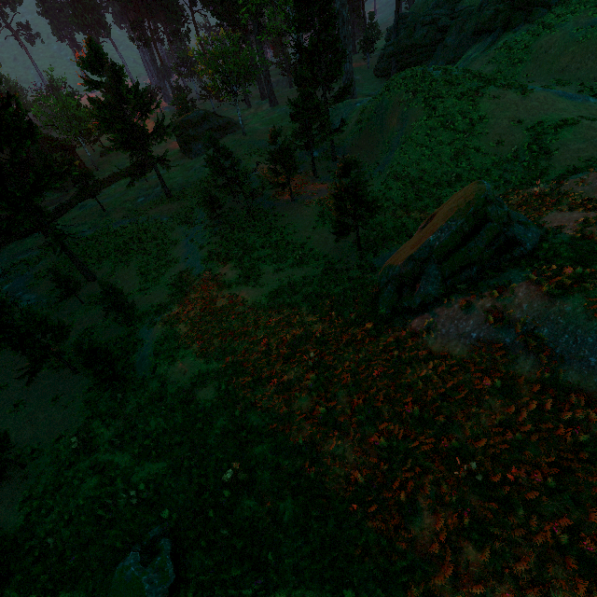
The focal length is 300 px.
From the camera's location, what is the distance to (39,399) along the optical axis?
16766mm

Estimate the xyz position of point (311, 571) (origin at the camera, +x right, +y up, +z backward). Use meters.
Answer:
(0.30, -6.48, -7.09)

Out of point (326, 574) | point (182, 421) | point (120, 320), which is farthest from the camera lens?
point (120, 320)

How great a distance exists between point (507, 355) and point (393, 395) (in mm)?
3642

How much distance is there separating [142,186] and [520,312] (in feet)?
140

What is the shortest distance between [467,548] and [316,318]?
32.5 feet

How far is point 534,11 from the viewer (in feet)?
82.3

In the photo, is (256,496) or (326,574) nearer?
(326,574)

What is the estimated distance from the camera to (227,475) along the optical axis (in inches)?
353

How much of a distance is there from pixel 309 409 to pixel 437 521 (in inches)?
192

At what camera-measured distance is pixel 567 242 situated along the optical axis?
10664 mm

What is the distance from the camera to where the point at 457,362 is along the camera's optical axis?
9820mm

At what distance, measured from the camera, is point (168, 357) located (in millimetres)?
15445

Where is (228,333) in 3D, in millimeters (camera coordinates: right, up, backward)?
(-3751, -1863, -15898)

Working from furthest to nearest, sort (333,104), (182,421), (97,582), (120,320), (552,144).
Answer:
(333,104)
(120,320)
(552,144)
(182,421)
(97,582)

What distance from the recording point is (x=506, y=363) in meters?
9.03

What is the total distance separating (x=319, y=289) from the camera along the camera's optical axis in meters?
17.2

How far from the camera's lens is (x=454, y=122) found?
72.0 ft

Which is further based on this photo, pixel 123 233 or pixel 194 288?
pixel 123 233

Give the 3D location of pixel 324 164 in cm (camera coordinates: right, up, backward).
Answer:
(272, 1420, -3166)

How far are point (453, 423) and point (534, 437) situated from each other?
179 centimetres

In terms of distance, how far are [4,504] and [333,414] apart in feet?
46.4

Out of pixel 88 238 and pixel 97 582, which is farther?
pixel 88 238
